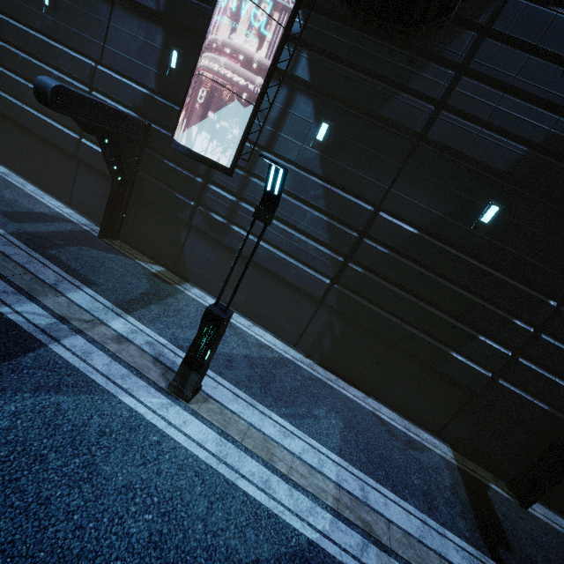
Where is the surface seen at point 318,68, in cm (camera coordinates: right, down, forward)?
(113, -658, 869)

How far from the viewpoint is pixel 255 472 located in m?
5.96

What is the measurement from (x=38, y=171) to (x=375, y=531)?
1821 cm

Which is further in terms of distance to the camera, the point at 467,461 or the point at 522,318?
the point at 467,461

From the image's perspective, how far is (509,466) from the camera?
977 centimetres

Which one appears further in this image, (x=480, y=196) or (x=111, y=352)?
(x=480, y=196)

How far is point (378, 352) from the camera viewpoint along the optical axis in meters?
10.2

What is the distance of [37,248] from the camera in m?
9.19

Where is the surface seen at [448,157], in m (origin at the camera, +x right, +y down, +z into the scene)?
(4.95, -3.72, 8.41)

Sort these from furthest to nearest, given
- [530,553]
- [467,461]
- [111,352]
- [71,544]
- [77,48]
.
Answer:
[77,48]
[467,461]
[530,553]
[111,352]
[71,544]

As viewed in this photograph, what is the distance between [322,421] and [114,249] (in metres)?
10.1

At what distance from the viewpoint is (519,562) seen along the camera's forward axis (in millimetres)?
7086

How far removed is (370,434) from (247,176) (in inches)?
372

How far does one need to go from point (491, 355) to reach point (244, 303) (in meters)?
8.65

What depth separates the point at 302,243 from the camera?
997cm

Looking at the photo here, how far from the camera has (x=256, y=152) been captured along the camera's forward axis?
976 centimetres

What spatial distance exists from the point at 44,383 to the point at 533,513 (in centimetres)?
1427

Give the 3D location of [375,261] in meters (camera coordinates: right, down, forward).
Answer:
(3.13, -0.69, 9.40)

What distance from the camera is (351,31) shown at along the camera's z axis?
8.25 metres

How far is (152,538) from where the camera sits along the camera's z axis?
14.1 ft

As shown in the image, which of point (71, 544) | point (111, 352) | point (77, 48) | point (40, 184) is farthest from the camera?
point (40, 184)

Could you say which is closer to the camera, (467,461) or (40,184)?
(467,461)

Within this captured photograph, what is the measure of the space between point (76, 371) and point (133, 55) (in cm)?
1132
